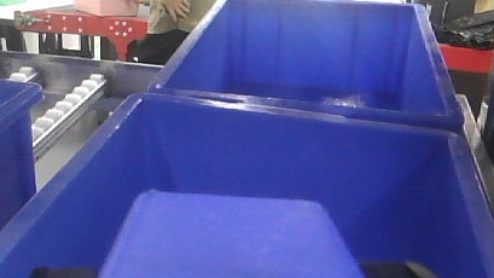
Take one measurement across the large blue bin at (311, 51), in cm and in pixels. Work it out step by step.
Physical span ~ 35.1 cm
Endpoints: (189, 35), (446, 69)
Span in pixels = sqrt((446 - 189)**2 + (69 - 35)**2) = 259 px
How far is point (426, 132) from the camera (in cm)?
60.2
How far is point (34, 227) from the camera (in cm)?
44.6
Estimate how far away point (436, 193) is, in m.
0.587
